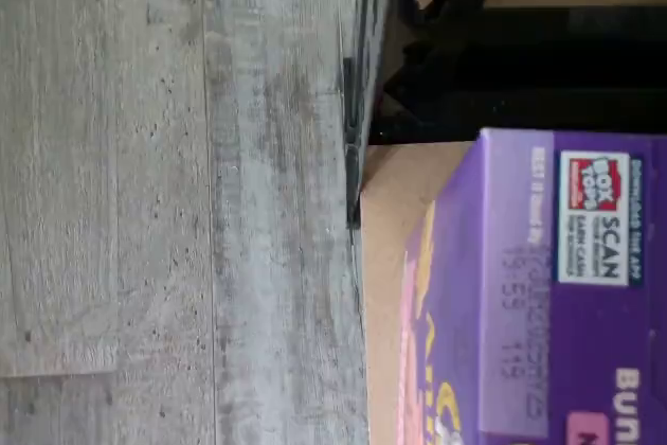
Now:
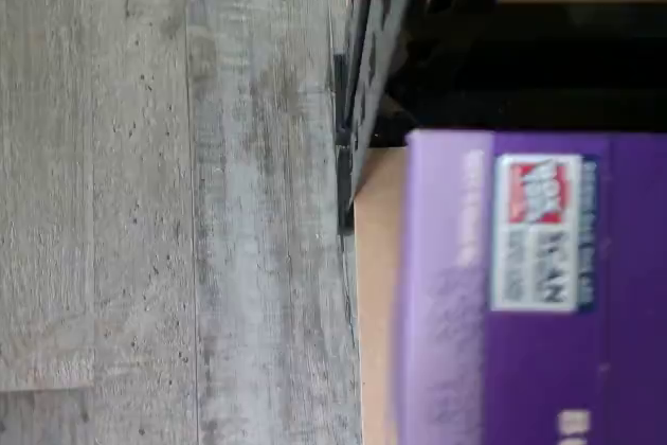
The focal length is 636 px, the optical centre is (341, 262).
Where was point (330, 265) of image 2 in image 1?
[340, 257]
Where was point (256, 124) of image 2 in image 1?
[270, 124]
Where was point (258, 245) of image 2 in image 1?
[272, 238]
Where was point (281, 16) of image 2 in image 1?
[293, 22]
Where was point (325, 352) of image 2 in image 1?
[335, 340]
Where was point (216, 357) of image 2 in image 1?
[232, 344]
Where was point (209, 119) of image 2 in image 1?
[225, 119]
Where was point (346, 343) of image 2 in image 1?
[355, 332]
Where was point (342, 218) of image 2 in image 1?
[350, 213]
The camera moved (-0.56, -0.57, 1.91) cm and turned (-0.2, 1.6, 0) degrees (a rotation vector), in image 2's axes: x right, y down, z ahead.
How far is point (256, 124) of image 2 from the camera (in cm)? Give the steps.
Match in image 1: (270, 124)
Lens distortion: small
Corrected for the turn = (270, 124) rotated by (0.2, -1.6, 0) degrees = (252, 121)
Shift in x = 252 - 256 = -4 px, too small to triangulate
Estimated depth ≈ 38.4 cm
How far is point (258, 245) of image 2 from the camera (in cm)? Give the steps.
Match in image 1: (272, 238)
Lens distortion: small
Corrected for the turn = (272, 238) rotated by (0.2, -1.6, 0) degrees = (254, 236)
Shift in y = 236 - 245 = -9 px, too small to triangulate
Estimated depth ≈ 37.7 cm
